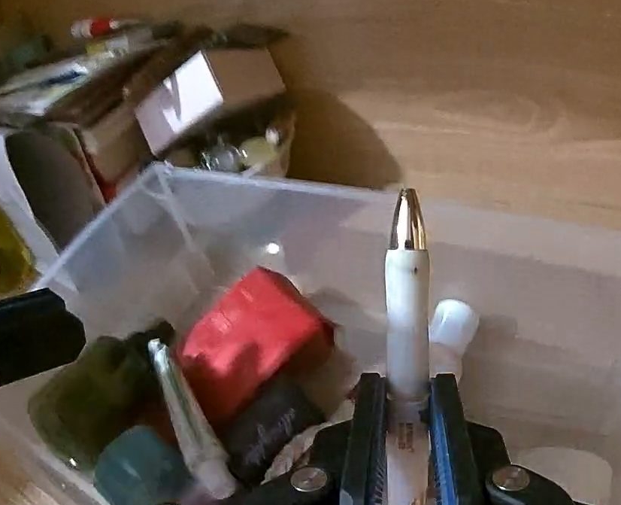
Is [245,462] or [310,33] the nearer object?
[245,462]

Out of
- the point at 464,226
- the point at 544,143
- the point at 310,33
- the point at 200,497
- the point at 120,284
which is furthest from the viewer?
the point at 310,33

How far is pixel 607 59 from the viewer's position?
20.1cm

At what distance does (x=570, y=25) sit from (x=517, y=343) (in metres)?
0.174

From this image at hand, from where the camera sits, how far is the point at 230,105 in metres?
0.266

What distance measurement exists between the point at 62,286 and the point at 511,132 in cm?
26.6

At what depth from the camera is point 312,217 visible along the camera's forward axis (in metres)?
0.211

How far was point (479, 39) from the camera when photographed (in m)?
0.233

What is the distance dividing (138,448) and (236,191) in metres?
0.126

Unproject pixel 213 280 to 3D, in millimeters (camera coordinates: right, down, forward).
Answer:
(-61, 17, 284)

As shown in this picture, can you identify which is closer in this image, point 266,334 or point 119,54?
point 266,334

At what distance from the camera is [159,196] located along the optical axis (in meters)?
0.252

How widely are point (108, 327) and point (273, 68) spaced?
19.5 cm

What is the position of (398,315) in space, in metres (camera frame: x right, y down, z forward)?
(0.022, 0.016, 0.114)

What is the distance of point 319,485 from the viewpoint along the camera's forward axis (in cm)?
7.6

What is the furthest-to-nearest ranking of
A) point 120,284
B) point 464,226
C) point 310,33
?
point 310,33
point 120,284
point 464,226

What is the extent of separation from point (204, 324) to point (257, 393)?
5.6cm

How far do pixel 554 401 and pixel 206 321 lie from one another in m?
0.170

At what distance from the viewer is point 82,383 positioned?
0.192 meters

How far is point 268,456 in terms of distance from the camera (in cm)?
16.6

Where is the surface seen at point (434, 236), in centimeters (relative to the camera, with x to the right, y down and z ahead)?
(5.0, -0.7, 18.5)

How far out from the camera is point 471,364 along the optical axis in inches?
7.95

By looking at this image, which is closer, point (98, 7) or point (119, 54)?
point (119, 54)
